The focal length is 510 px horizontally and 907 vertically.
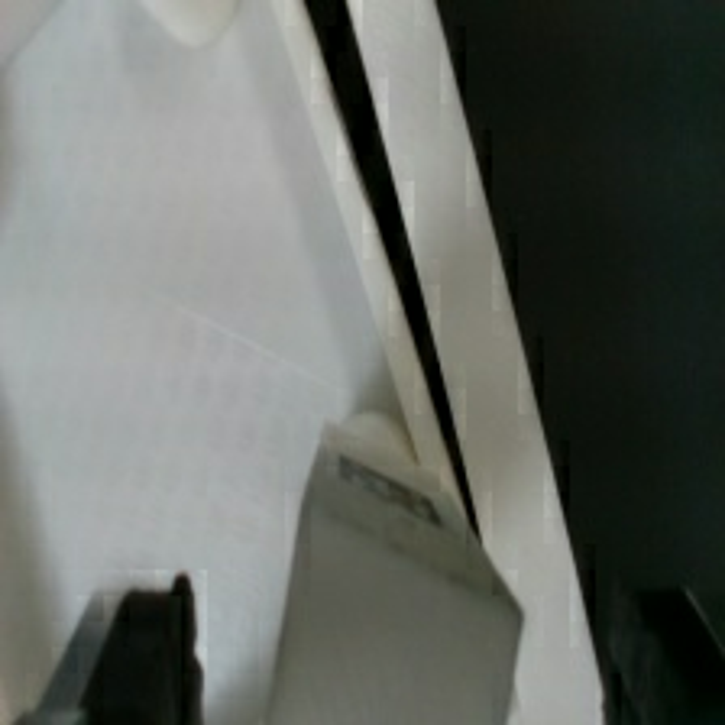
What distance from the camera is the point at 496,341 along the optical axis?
129mm

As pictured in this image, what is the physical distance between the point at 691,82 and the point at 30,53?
208mm

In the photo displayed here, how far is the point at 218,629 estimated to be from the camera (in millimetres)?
168

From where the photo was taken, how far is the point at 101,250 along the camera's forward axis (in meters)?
0.171

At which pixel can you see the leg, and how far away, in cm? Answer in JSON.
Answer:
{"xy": [406, 600], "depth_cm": 7.3}

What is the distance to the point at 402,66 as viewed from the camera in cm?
13.1

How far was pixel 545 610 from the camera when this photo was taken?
13.0 centimetres

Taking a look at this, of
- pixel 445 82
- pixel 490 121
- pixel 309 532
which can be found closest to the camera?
pixel 309 532

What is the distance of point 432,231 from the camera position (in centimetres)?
13.1

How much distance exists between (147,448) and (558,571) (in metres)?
0.128

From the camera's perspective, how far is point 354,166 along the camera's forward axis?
14.2 centimetres

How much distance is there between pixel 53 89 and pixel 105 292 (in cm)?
4.2

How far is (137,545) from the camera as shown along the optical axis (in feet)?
0.561

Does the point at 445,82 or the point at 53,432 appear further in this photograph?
the point at 53,432

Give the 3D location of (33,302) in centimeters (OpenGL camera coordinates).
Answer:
(-11.3, 1.0, -17.4)

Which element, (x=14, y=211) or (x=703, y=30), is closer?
(x=703, y=30)

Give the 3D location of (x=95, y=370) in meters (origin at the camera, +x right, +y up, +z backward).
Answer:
(-0.091, -0.003, -0.172)
